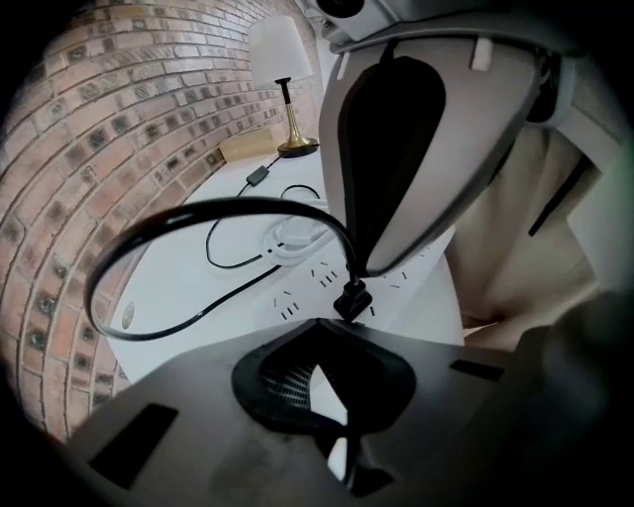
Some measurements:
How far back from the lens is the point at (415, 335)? Maybe 4.4 inches.
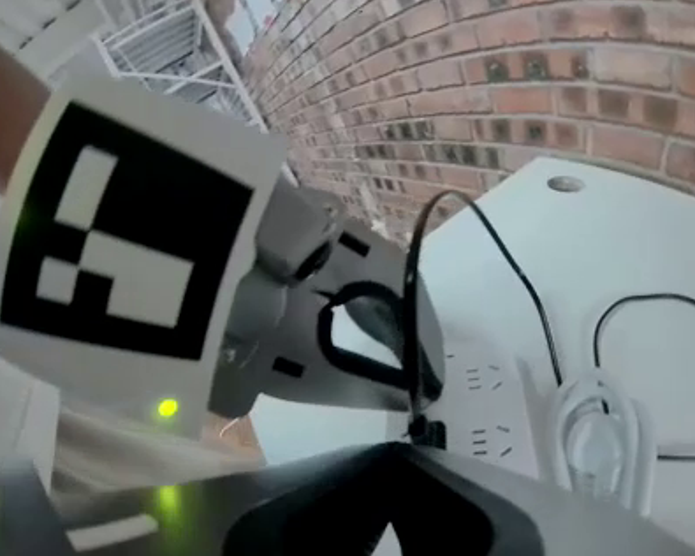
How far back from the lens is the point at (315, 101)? Maybe 38.2 inches.
